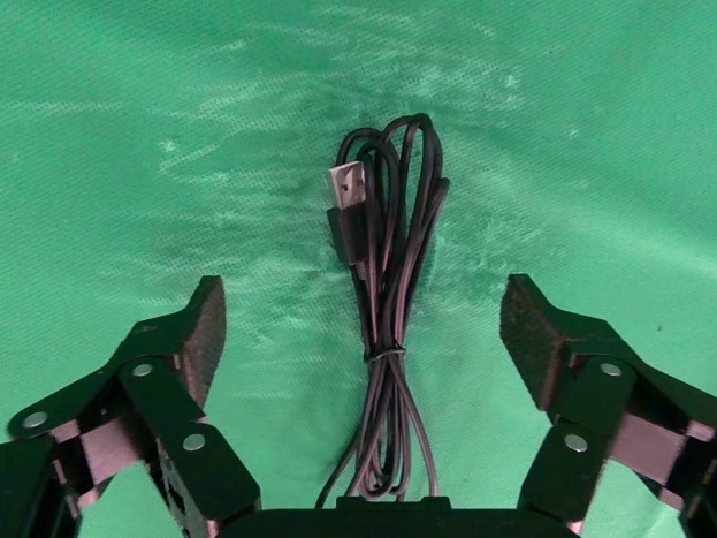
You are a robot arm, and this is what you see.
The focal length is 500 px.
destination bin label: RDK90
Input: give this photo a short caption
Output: a bundled black usb cable lies between the open jaws of a gripper.
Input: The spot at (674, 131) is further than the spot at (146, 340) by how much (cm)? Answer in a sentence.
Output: That's about 6.9 cm.
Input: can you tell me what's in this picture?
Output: an open black gripper is over a green cloth with a tied-up black usb cable lying on it.
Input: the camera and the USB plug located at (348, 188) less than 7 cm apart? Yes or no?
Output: No.
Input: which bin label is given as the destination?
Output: it's RDK90
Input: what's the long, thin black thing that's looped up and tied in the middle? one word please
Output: cable
